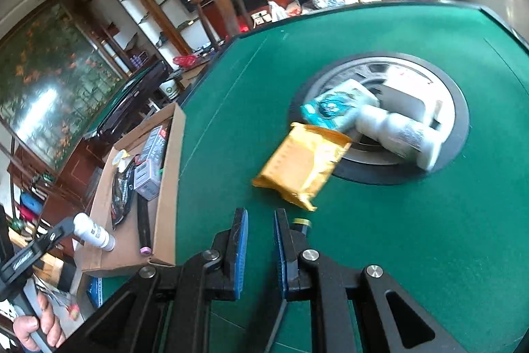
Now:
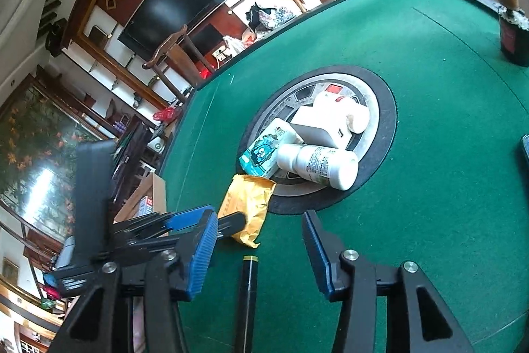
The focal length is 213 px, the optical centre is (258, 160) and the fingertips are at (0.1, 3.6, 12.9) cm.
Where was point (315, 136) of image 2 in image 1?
[408, 106]
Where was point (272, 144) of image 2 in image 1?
[347, 102]
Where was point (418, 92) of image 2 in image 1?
[487, 110]
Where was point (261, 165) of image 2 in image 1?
[332, 120]
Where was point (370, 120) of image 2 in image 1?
[446, 115]
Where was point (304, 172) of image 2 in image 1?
[391, 139]
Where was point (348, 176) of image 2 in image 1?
[434, 158]
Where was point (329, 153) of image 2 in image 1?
[422, 128]
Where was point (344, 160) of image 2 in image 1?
[437, 140]
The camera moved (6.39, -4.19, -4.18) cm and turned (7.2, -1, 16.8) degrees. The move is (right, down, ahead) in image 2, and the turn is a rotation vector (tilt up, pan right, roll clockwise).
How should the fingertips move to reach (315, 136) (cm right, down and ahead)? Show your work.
Match in image 1: (408, 106)
Lens distortion: too large to triangulate
Estimated depth ~ 19.7 cm
Right of the camera ~ 5.5 cm
Down from the camera ~ -2.3 cm
Offset = (right, down, depth) - fingertips = (5.5, -2.3, 19.7) - (0.1, 3.6, 12.9) = (5.4, -5.9, 6.8) cm
Would the fingertips close on that exact spot? no
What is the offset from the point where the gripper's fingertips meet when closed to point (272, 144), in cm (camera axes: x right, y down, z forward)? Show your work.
Match in image 1: (347, 102)
Lens distortion: too large to triangulate
Estimated depth ~ 25.8 cm
Right of the camera = (x - centre x) * depth / focal length = (272 - 258) * 25.8 / 213 = 1.7 cm
Down from the camera = (y - centre y) * depth / focal length = (144 - 160) * 25.8 / 213 = -1.9 cm
Offset = (right, down, depth) - fingertips = (1.7, -1.9, 25.8) - (0.1, 3.6, 12.9) = (1.6, -5.5, 12.9) cm
Would the fingertips close on that exact spot? no
